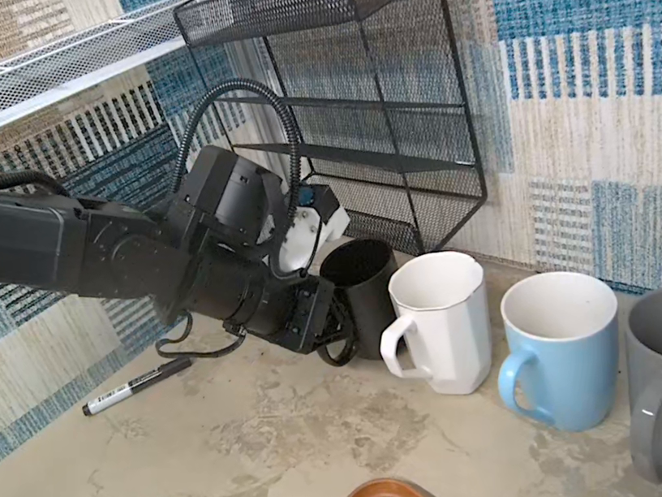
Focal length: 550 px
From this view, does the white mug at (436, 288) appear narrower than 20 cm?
Yep
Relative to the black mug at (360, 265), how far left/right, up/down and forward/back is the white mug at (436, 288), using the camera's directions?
Right: 6.4 cm, then down: 1.9 cm, then back: 6.3 cm
